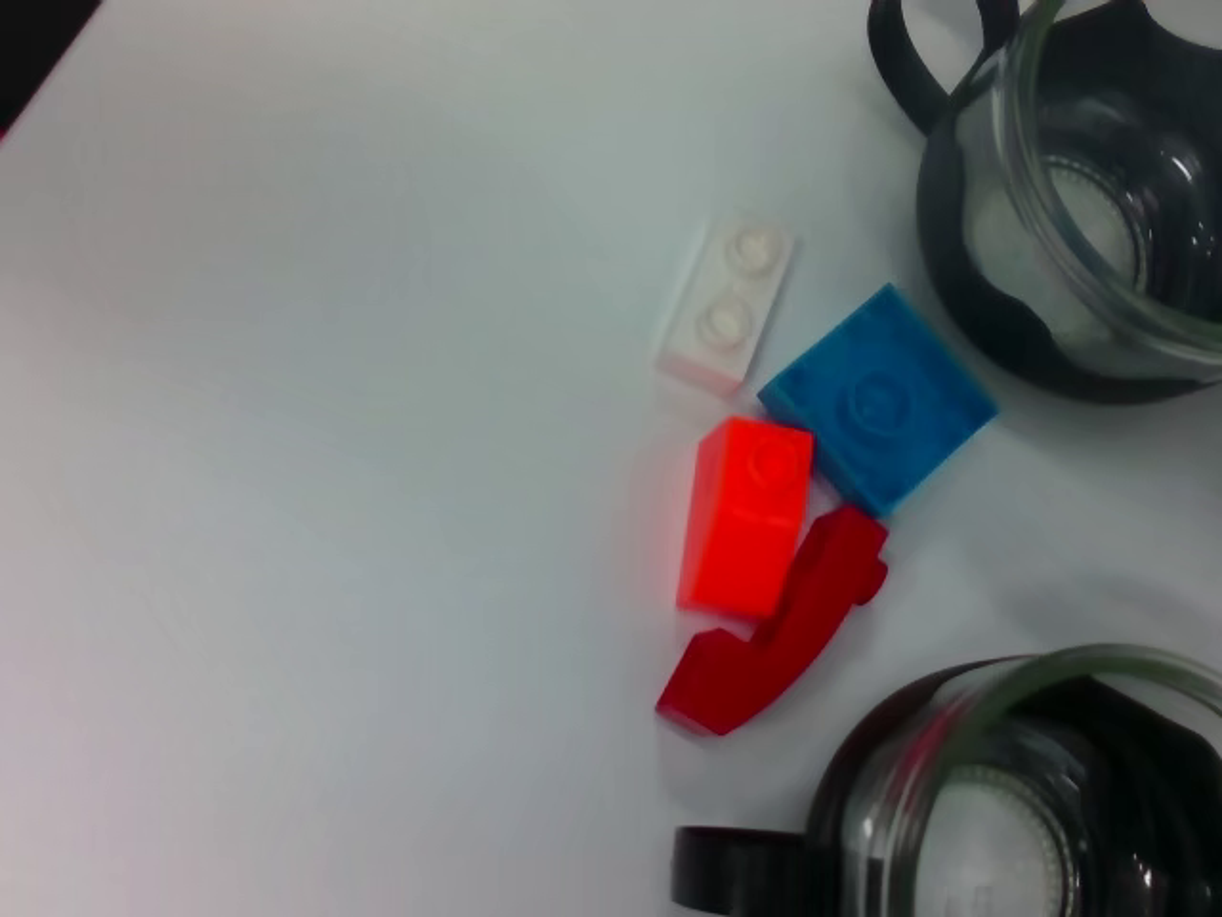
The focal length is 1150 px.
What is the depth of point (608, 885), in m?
0.193
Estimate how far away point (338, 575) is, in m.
0.196
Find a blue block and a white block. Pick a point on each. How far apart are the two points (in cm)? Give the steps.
Blue block: at (888, 402), depth ≈ 21.2 cm
White block: at (722, 310), depth ≈ 22.0 cm
Difference across the image ≈ 3.5 cm
Depth difference = 22.0 − 21.2 = 0.8 cm
Distance = √(difference across the image² + depth difference²) = √(3.5² + 0.8²) = 3.6 cm
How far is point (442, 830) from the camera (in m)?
0.190
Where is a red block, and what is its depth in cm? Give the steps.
Pixel: (753, 467)
Edge pixels: (730, 614), (760, 423)
Apparent size = √((760 − 730)² + (614 − 423)²) = 193 px
True size ≈ 3.3 cm
Depth = focal length × true size / apparent size = 1150 × 3.3 / 193 = 19.7 cm
